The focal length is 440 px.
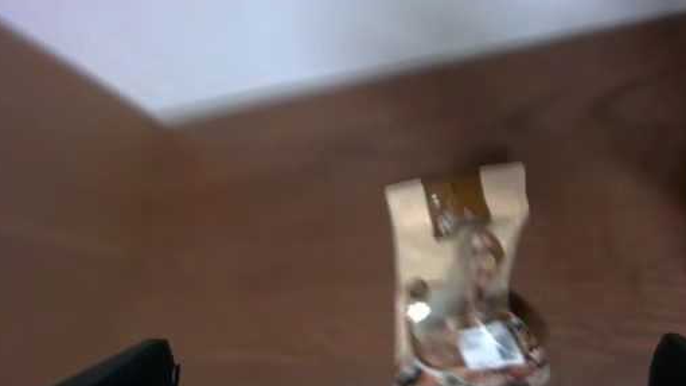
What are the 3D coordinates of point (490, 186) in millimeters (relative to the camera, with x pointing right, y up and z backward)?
(143, 7, -413)

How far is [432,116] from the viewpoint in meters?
0.515

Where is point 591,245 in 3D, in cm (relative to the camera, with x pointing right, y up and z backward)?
(24.1, -5.1, -40.2)

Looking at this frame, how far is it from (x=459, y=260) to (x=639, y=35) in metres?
0.312

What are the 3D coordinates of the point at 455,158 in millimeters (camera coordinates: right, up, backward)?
(127, 39, -487)

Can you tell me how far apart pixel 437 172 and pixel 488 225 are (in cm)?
10.1

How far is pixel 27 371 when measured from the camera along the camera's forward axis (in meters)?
0.500

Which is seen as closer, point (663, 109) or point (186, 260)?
point (663, 109)

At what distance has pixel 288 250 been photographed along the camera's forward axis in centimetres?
53.5

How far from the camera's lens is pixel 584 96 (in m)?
0.450

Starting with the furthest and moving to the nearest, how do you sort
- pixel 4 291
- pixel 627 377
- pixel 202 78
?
pixel 202 78, pixel 4 291, pixel 627 377

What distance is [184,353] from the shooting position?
0.547 metres

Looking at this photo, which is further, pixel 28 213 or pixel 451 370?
pixel 28 213

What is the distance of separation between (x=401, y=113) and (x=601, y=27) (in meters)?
0.243

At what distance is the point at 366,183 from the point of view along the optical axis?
1.712 ft

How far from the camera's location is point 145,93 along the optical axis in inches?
25.76

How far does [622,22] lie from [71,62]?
0.660m

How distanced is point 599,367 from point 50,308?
0.593 metres

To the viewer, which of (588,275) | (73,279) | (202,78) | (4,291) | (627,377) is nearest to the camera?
(627,377)

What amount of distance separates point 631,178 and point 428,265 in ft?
0.722

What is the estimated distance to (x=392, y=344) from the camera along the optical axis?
1.473 ft

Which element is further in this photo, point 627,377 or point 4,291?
point 4,291

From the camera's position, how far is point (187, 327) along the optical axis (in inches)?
21.94
